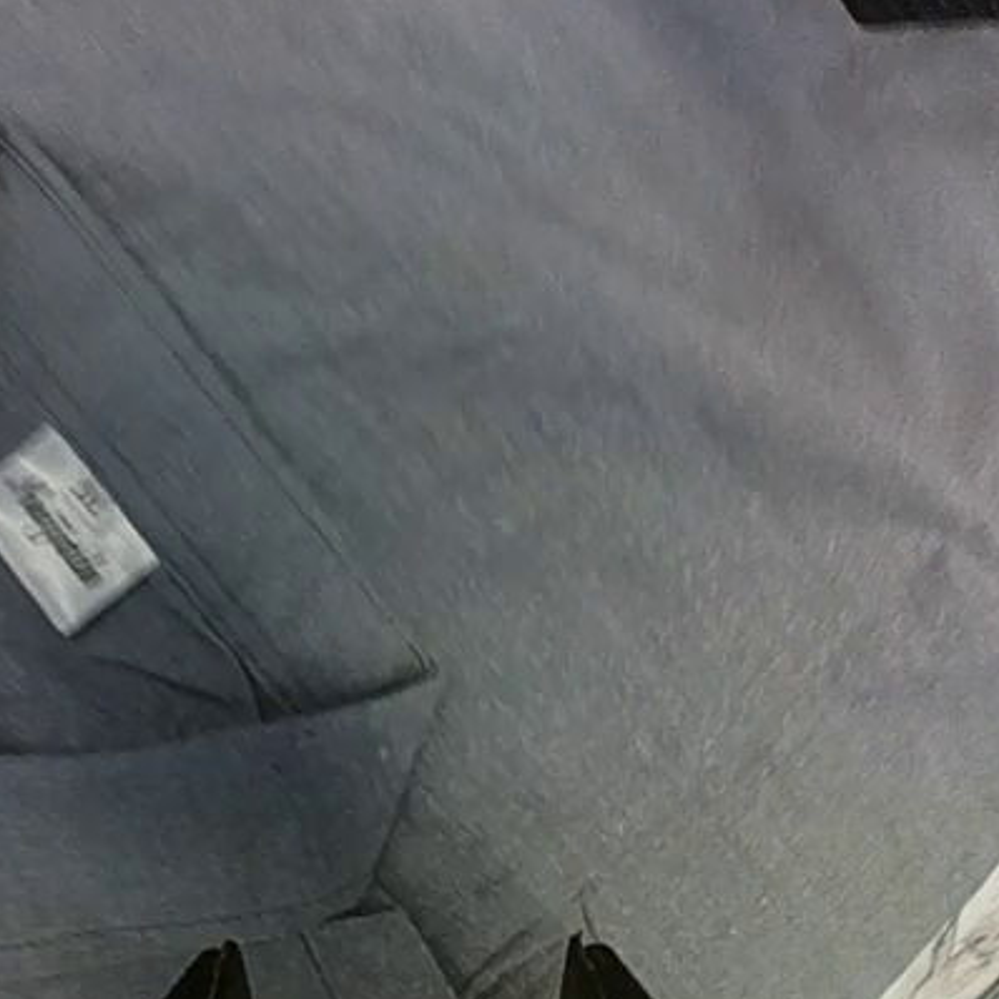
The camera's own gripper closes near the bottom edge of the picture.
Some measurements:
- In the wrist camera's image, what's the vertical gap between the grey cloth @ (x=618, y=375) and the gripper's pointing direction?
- 4.9 cm up
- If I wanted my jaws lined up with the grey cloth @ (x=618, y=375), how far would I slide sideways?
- 4.5 cm to the right
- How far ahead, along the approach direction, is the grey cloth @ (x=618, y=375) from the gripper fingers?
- 10.8 cm
